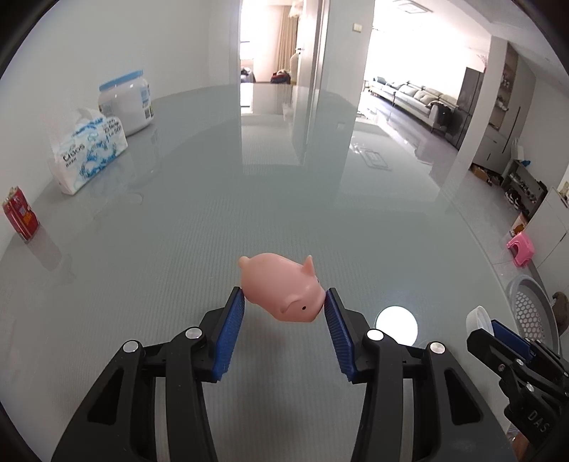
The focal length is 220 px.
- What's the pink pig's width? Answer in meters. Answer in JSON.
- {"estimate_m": 0.045}
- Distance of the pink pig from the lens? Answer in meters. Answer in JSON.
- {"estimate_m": 0.107}
